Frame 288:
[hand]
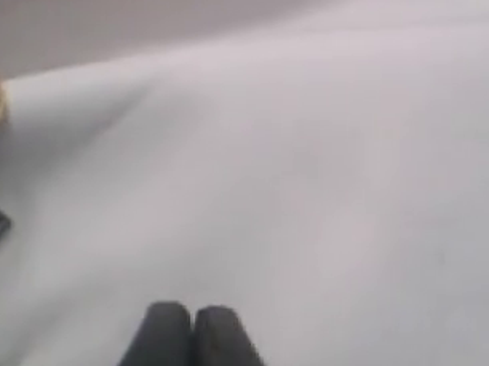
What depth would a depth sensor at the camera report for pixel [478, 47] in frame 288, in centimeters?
20.9
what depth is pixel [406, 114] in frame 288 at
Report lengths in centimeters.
19.5
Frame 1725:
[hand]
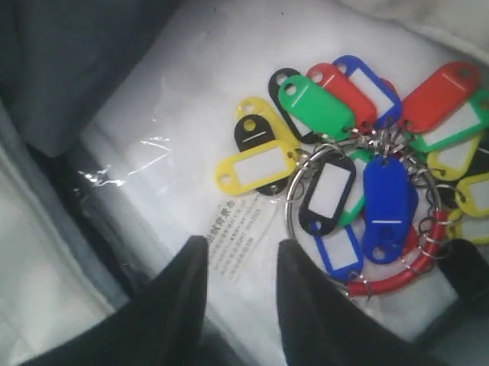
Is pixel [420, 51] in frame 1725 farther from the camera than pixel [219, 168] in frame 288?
Yes
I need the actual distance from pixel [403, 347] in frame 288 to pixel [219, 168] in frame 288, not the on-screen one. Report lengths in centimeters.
5.4
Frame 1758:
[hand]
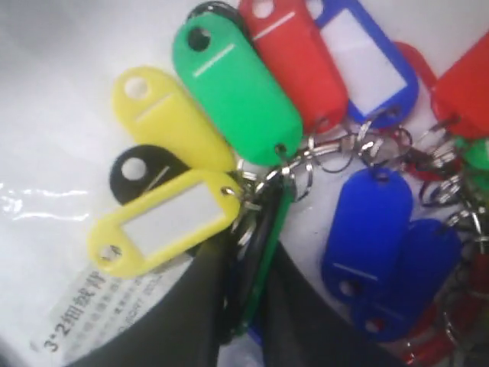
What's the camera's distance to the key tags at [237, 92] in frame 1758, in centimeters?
10.6
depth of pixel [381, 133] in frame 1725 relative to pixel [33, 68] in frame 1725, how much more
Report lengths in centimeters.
4.1
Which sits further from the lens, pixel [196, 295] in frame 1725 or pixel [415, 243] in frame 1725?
pixel [415, 243] in frame 1725
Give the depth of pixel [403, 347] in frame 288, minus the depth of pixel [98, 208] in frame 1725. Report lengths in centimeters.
-4.5
